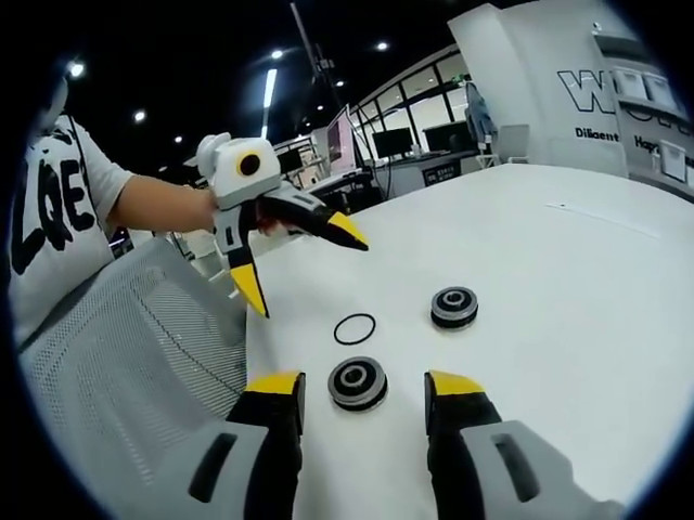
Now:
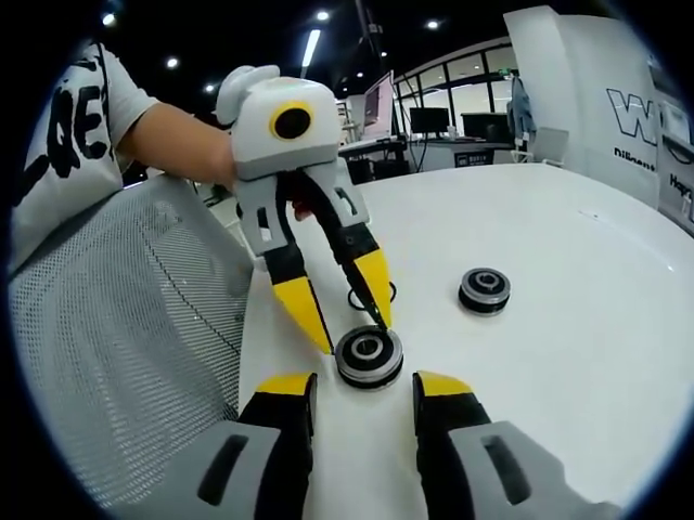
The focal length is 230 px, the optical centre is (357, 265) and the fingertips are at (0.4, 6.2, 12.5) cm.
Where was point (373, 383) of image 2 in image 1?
[362, 405]
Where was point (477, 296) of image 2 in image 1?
[447, 315]
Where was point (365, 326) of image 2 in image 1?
[351, 358]
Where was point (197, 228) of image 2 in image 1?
[186, 285]
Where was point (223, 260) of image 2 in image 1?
[215, 312]
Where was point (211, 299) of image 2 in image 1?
[211, 349]
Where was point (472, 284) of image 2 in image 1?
[440, 305]
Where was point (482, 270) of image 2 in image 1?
[448, 289]
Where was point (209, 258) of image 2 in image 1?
[202, 312]
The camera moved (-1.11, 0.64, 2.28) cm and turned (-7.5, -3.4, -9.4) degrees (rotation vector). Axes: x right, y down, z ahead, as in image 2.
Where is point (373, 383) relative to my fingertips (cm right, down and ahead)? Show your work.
In image 1: (362, 405)
Lens distortion: too large to triangulate
Depth by eye ~ 11.9 cm
Right of the camera ~ 0.9 cm
Down from the camera ~ 6.8 cm
Offset = (right, down, depth) - fingertips = (0.9, 6.8, 11.9) - (0.4, 6.2, 12.5) = (0.5, 0.6, -0.6) cm
Would closing now pinch that exact spot? yes
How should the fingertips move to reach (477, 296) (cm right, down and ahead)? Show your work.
In image 1: (447, 315)
Lens distortion: too large to triangulate
Depth by eye ~ 15.2 cm
Right of the camera ~ 8.9 cm
Down from the camera ~ 2.3 cm
Offset = (right, down, depth) - fingertips = (8.9, 2.3, 15.2) - (0.4, 6.2, 12.5) = (8.5, -3.9, 2.7) cm
Would closing now pinch that exact spot? no
